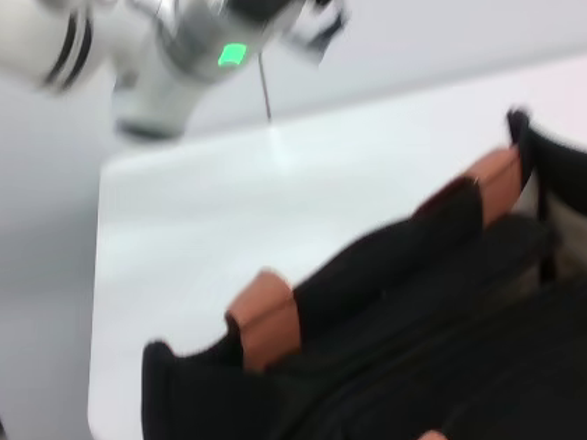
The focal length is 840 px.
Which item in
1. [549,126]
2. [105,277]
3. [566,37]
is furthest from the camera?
[566,37]

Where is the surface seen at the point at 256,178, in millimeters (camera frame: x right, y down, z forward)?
(-35, -40, 794)

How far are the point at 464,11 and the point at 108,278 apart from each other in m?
0.46

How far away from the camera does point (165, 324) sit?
2.043ft

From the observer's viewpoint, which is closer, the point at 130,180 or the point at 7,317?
the point at 130,180

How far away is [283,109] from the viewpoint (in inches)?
35.50

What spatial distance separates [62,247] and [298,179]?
0.30 metres

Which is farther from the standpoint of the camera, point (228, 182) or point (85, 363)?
point (85, 363)

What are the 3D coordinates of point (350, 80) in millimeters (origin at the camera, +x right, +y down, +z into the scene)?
(60, -149, 898)

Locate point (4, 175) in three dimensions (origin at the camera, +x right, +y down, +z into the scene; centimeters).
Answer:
(-29.9, -4.6, 86.8)

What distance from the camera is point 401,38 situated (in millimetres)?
881

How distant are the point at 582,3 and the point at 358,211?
372 millimetres

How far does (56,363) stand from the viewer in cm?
100.4

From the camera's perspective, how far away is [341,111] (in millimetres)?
888

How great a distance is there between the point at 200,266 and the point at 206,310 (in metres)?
0.06

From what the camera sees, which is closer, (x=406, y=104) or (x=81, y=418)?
(x=406, y=104)

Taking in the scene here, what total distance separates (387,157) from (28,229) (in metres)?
0.40

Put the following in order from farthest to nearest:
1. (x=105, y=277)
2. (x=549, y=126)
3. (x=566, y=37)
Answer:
(x=566, y=37)
(x=549, y=126)
(x=105, y=277)

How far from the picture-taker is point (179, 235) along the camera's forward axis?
726 mm

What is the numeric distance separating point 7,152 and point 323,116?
32.7 centimetres

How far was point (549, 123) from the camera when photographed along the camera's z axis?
0.80 m

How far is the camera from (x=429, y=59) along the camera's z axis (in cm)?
89.9

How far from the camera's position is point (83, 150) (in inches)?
34.15
